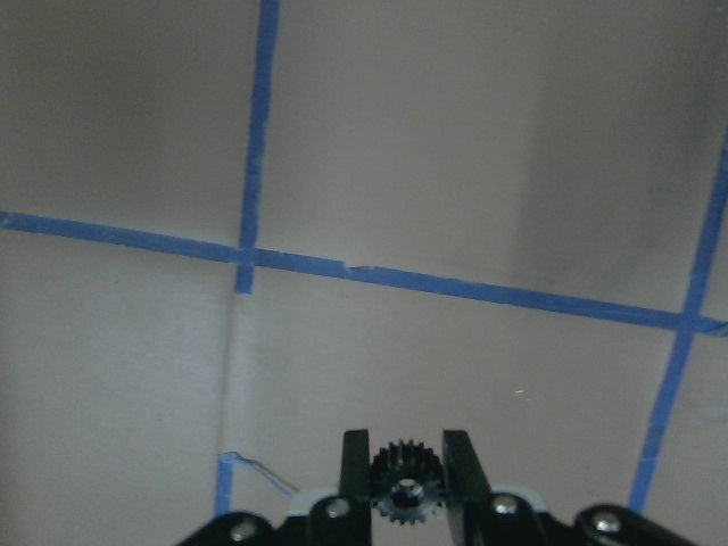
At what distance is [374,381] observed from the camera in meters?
0.309

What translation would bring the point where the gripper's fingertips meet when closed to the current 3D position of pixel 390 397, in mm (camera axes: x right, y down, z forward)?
(3, 16, 151)

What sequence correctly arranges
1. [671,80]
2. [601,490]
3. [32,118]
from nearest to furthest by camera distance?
[671,80]
[32,118]
[601,490]

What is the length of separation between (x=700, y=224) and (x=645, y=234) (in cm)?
2.8

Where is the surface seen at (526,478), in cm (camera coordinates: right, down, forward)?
(9.6, 12.3, 31.8)

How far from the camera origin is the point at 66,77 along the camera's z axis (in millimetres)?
281

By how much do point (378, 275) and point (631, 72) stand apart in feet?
0.544

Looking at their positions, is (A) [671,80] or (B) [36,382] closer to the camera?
(A) [671,80]

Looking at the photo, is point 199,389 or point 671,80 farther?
point 199,389

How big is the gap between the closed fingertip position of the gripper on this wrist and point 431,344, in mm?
146

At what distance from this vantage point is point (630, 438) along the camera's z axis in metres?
0.309

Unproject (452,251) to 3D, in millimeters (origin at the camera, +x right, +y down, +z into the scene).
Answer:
(47, -12, 290)

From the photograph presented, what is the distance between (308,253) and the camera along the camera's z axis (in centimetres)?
29.5

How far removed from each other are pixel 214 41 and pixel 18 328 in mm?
204

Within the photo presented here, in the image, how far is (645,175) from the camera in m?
0.276

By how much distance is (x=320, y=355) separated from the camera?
0.307 meters

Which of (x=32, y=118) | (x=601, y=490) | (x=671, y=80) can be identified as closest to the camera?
(x=671, y=80)

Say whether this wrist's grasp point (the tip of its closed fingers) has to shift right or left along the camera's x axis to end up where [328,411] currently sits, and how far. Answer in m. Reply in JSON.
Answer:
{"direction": "left", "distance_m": 0.035}

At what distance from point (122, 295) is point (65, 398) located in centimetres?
7.9

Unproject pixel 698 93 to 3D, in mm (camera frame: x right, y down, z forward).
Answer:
(168, -91, 266)

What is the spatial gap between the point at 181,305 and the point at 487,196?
183 millimetres

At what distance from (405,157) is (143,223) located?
0.150 m

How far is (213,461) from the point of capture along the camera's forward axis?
1.071 feet

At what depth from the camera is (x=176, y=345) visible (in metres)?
0.311

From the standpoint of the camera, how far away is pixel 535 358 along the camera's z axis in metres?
0.301

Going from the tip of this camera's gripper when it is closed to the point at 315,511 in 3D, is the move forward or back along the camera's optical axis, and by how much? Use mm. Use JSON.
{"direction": "back", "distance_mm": 48}

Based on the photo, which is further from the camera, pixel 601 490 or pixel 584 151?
pixel 601 490
